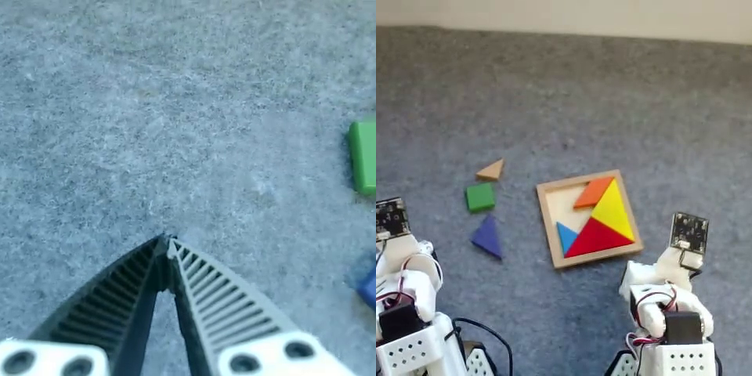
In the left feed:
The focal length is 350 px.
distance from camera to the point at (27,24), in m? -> Roughly 0.210 metres from the viewpoint.
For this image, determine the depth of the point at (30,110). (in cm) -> About 18.8 centimetres from the camera.
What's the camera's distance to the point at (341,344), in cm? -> It's about 13.9 centimetres away.
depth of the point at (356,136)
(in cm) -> Around 16.0 centimetres.
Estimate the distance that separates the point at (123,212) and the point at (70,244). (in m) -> That's roughly 0.028 metres.
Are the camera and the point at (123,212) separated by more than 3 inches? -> yes
